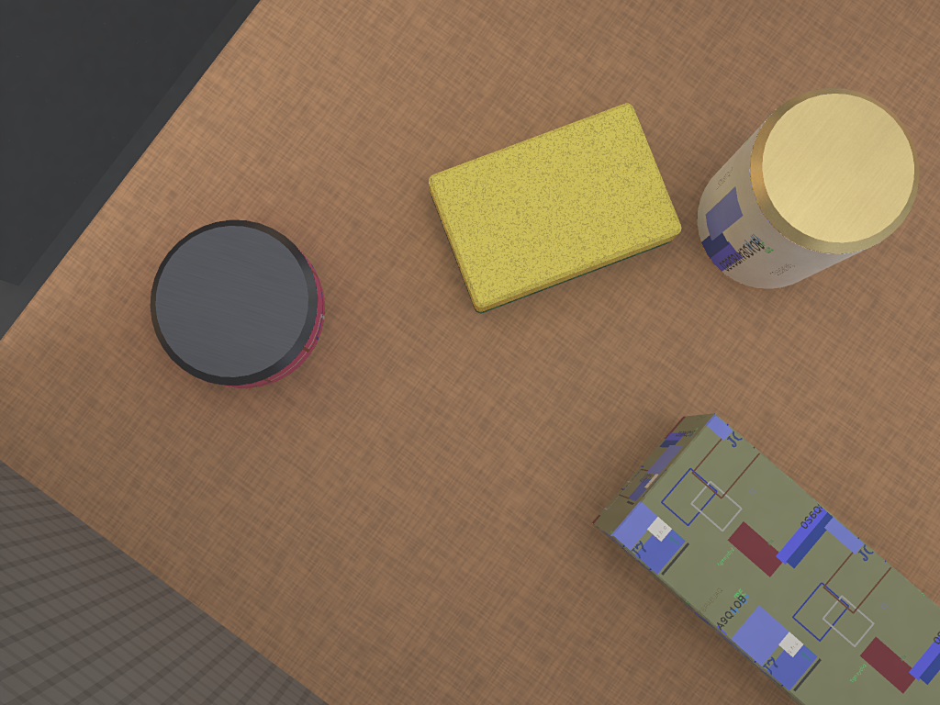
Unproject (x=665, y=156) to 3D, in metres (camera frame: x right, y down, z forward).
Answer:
(0.107, -0.107, 0.545)

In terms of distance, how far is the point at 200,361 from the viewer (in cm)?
49.9

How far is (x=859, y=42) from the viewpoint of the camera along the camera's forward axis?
1.805 ft

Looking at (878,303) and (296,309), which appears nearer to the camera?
(296,309)

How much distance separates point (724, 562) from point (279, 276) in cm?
25.6

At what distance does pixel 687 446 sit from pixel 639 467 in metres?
0.071

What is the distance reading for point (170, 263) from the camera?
0.503 metres

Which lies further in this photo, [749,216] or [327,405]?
[327,405]

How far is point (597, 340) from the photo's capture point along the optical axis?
1.758ft

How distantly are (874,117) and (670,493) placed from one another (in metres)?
0.189

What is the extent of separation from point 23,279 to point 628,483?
0.987 m

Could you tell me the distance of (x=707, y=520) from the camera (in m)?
0.457

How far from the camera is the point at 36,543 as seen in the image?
1.496 feet

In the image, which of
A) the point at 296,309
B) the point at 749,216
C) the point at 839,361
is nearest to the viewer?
the point at 749,216

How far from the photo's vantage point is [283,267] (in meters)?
0.503

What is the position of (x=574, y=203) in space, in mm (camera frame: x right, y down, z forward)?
(54, -77, 515)

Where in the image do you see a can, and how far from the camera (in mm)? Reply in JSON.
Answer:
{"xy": [809, 189], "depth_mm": 431}

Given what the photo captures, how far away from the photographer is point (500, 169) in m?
0.516
